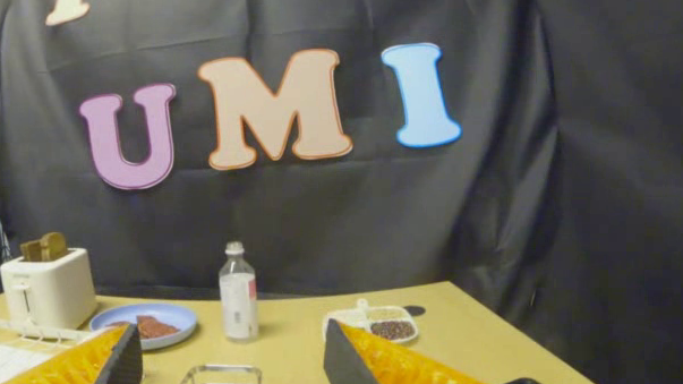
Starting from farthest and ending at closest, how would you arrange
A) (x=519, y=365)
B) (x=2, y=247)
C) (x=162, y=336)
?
(x=2, y=247), (x=162, y=336), (x=519, y=365)

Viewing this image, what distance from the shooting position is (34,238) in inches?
33.76

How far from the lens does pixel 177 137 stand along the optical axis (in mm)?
915

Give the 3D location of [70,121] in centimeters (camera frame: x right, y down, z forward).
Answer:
(-81.1, -25.3, 89.5)

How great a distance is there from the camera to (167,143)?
0.914 m

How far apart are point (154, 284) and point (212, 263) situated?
198mm

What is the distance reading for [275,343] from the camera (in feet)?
1.833

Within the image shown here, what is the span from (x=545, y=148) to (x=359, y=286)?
2.099 ft

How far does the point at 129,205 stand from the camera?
919 millimetres

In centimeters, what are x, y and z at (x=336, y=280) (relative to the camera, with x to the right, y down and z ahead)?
(-0.4, 26.0, 94.1)

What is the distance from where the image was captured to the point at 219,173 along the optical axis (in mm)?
925

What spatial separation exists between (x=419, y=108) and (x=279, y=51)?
0.411 metres

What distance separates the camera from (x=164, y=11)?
0.916m

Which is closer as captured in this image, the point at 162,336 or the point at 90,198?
the point at 162,336

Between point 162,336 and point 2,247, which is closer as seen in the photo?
point 162,336

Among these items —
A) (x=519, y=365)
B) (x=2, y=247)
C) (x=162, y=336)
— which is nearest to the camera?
(x=519, y=365)

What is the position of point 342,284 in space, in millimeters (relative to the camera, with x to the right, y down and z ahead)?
(12, 273, 939)

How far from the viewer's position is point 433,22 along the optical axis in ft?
3.103

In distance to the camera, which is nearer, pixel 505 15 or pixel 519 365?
pixel 519 365

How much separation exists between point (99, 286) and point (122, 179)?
386 millimetres

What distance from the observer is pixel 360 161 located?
36.75 inches

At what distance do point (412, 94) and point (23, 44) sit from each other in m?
1.291

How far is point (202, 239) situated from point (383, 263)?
0.481 meters
